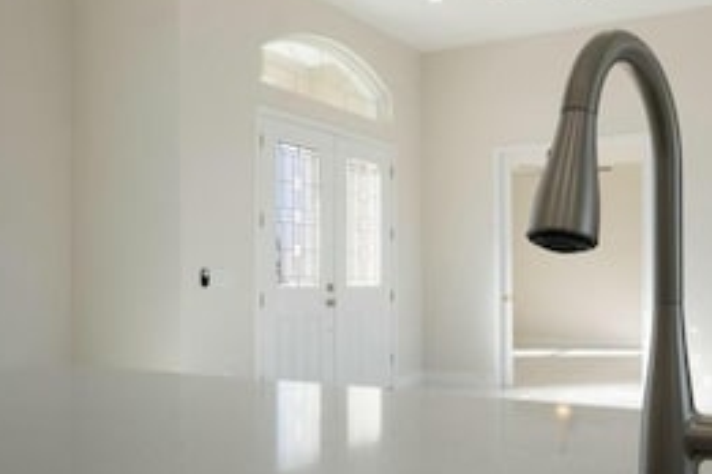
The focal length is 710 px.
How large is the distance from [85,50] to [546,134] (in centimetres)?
355

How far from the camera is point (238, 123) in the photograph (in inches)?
200

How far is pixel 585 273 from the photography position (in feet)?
32.9

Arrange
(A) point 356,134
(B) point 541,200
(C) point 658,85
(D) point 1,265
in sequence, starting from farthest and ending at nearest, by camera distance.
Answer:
(A) point 356,134 > (D) point 1,265 > (C) point 658,85 > (B) point 541,200

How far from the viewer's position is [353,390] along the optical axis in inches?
54.8

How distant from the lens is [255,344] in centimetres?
507

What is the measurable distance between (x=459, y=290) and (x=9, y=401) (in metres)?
5.45

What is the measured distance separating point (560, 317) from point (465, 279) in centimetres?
417

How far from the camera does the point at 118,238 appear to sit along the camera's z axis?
4947 millimetres

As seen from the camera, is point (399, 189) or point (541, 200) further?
point (399, 189)

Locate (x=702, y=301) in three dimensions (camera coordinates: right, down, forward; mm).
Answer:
(2827, 519, 5290)

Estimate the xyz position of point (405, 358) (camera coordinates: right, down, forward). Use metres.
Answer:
(0.52, 1.16, 6.62)

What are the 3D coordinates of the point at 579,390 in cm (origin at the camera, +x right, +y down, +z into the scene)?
(203, 139, 599)

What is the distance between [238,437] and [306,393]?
359 millimetres

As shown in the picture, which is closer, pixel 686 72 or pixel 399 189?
pixel 686 72

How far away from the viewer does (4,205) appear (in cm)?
487

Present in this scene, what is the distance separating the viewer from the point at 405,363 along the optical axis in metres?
6.61

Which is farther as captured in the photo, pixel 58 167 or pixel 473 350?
pixel 473 350

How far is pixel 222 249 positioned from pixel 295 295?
828 mm

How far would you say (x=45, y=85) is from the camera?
5115 millimetres

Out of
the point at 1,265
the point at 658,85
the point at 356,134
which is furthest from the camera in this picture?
the point at 356,134

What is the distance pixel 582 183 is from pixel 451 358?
6287 mm

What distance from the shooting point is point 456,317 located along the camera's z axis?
21.8ft
